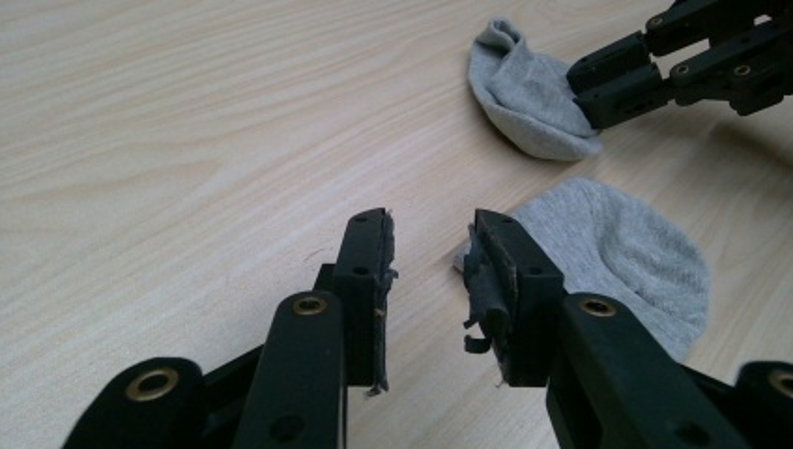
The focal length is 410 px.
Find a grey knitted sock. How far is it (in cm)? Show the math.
Pixel: (625, 257)
Edges: (532, 201), (706, 310)
Span in the image = √((706 - 532)² + (310 - 201)²) = 205 px
True span ≈ 8.6 cm
Depth = focal length × true span / span in the image = 410 × 8.6 / 205 = 17.2 cm
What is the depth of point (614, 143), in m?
0.230
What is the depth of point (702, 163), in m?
0.235
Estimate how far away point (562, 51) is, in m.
0.276
